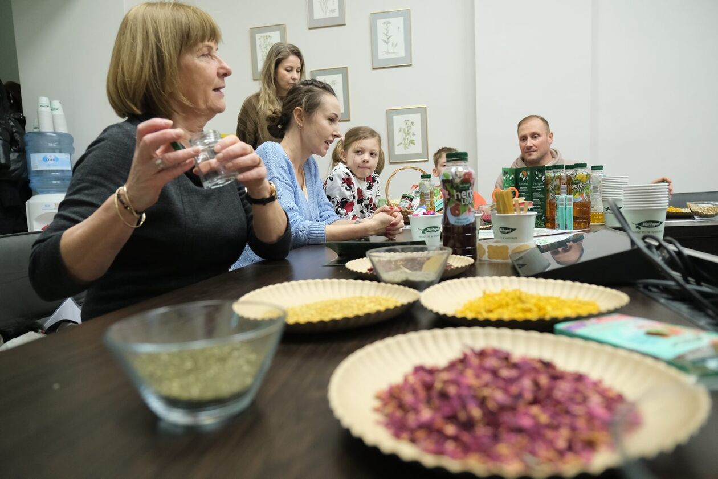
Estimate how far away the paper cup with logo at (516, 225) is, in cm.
106.8
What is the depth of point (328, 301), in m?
0.67
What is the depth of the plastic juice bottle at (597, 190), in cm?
189.0
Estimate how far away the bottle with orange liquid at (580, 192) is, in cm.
169.3
